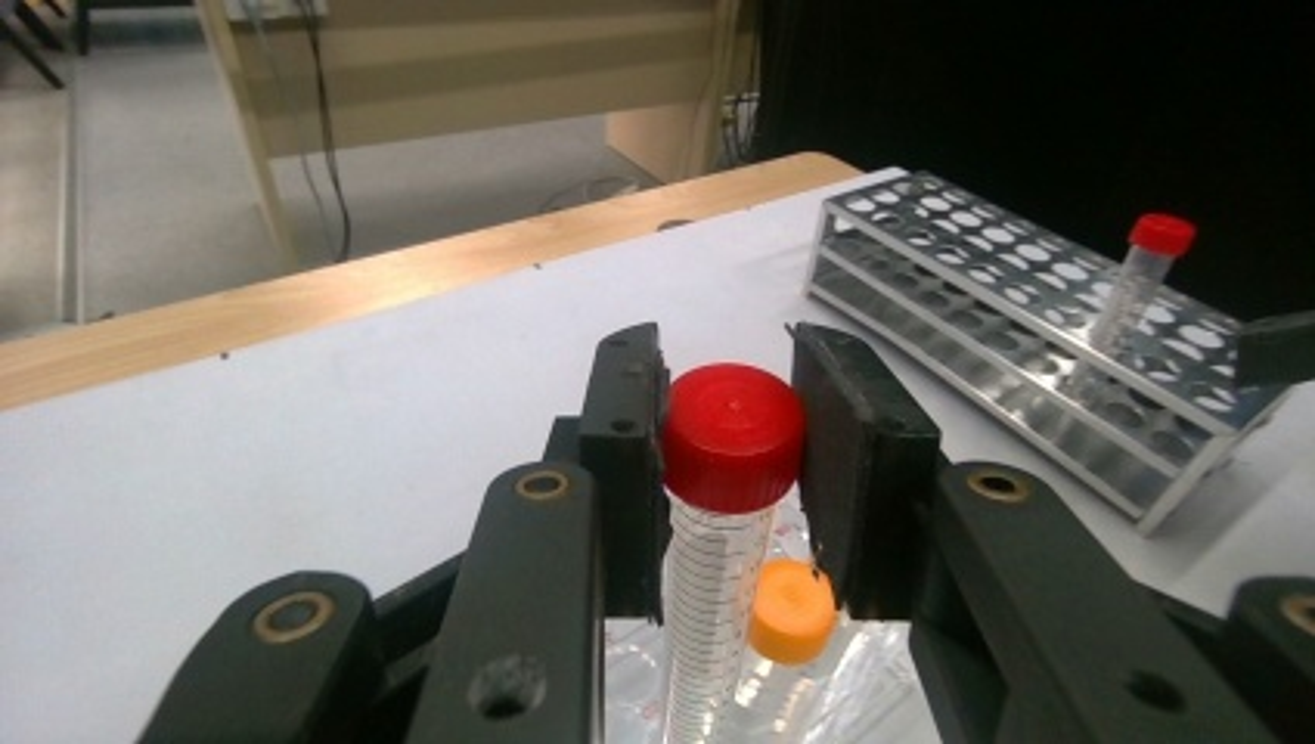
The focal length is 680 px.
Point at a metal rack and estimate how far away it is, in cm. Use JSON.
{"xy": [959, 280], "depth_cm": 36.7}
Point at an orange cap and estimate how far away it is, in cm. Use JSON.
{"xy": [792, 624], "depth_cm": 14.4}
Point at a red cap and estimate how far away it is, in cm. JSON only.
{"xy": [733, 429], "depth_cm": 9.5}
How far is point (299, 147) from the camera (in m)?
1.394
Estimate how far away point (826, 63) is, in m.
1.412
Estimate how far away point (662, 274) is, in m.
0.481
